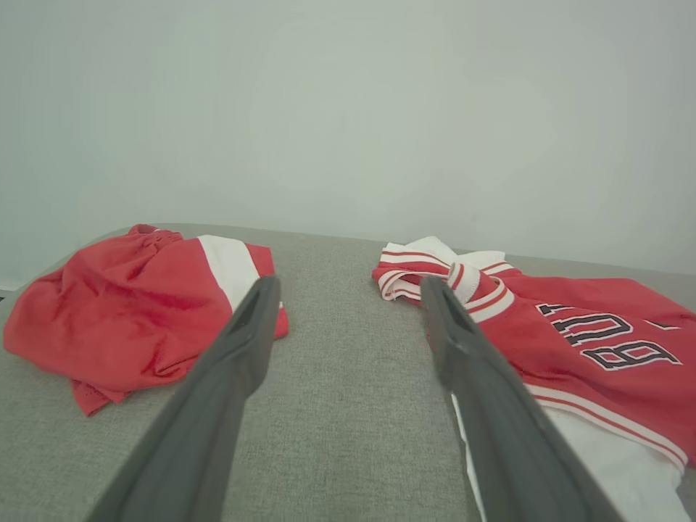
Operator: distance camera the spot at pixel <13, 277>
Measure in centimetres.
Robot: Roughly 74.6 cm from the viewpoint.
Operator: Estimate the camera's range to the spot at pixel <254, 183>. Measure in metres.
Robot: That's 0.654 m.
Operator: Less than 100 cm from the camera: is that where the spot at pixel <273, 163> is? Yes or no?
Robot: Yes
